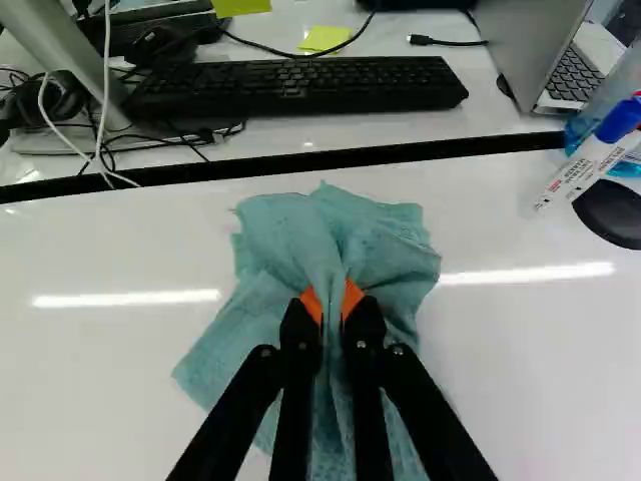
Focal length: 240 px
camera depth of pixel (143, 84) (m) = 0.320
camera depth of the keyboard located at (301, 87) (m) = 0.306
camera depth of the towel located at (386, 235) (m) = 0.196
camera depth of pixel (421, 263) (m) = 0.192
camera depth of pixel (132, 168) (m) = 0.290
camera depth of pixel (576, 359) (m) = 0.178
